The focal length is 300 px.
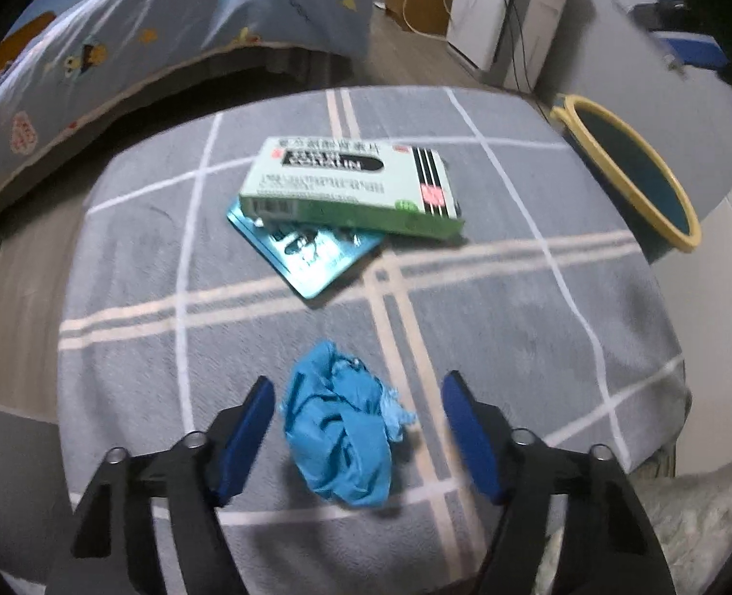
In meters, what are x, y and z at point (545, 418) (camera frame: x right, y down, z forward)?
(0.104, 0.069, 0.139)

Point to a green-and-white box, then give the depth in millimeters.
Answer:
[354, 188], 165 millimeters

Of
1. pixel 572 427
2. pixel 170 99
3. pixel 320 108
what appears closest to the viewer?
pixel 572 427

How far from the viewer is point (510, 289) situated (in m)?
0.173

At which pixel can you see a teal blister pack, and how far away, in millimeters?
(311,258), 166 millimeters

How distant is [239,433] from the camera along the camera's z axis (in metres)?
0.076

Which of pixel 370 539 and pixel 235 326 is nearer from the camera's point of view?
pixel 370 539

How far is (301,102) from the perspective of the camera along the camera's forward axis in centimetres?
24.7

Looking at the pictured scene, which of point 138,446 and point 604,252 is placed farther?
point 604,252

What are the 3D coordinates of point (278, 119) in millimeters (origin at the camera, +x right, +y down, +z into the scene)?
(-81, -168, 234)

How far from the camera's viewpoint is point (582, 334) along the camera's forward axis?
15.9cm

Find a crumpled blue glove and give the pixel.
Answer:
(342, 430)

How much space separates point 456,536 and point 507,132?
0.335 meters

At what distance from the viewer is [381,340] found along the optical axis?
157 millimetres

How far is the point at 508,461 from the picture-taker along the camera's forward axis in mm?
66

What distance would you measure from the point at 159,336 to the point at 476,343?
0.188 m

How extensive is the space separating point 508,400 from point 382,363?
74 mm

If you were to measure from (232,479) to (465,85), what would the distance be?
106.4 centimetres

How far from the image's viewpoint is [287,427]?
0.351 feet

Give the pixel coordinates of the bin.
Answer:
(668, 188)

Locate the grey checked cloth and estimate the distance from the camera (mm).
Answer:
[504,294], 171 mm

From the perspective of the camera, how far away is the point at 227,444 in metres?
0.070
